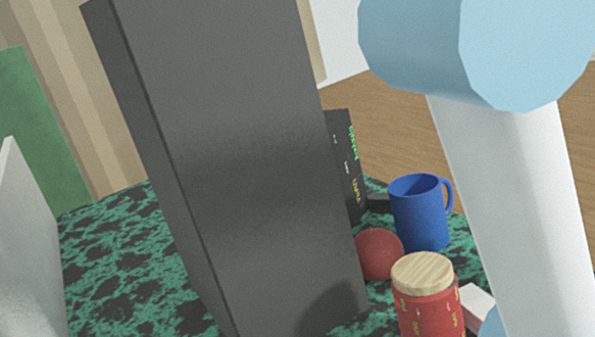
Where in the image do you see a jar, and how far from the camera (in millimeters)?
(428, 306), 564 millimeters

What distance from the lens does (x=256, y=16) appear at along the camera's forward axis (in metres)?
0.55

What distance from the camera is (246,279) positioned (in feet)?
2.02

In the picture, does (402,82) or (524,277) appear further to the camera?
(524,277)

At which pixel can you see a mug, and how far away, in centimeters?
(420, 211), 77.9 centimeters

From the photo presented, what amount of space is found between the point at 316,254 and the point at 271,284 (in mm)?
70

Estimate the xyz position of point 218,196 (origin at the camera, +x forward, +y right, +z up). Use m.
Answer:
(0.576, -0.090, -0.032)

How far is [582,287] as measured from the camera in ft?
1.02

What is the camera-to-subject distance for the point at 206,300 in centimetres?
77.4

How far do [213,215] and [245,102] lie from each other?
13.3 centimetres

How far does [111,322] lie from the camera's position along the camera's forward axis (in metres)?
0.85

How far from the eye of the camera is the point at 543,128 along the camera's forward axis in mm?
266

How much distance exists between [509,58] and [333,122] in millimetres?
651

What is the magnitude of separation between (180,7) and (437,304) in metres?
0.42

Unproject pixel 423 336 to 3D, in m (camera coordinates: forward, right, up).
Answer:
(0.583, 0.144, -0.193)

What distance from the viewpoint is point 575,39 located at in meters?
0.24

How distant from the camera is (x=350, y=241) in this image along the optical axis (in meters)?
0.68
